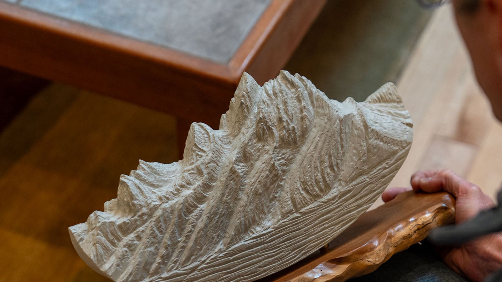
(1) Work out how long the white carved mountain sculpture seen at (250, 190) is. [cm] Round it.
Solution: Around 41cm long.
